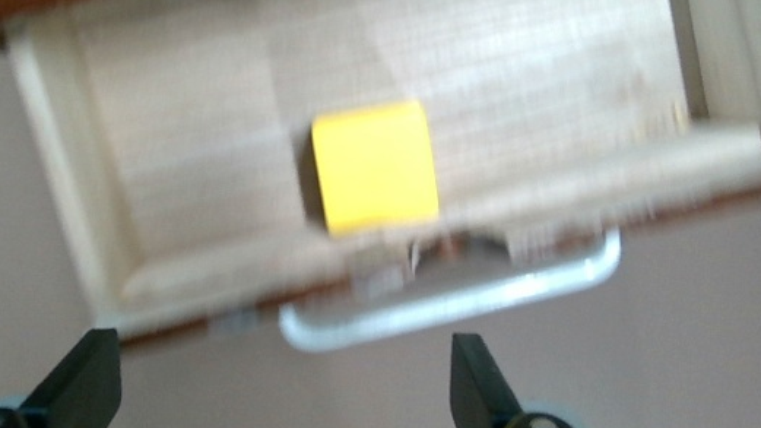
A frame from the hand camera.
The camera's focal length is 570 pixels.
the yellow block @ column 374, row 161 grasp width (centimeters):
5
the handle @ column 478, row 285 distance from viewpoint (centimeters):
27
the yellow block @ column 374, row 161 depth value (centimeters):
25
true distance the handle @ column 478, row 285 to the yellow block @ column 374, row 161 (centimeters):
8
